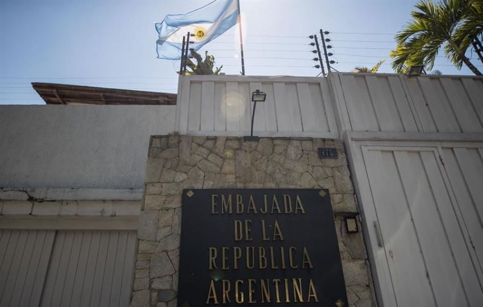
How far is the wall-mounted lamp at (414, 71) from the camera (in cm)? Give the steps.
Endpoints: (408, 70), (422, 70)
Actual size ~ 27.9 cm
Size in the image = 422 - 408 = 14 px
Focal length ~ 270 px
Depth = focal length * actual size / size in the image = 270 * 27.9 / 14 = 538.1 cm
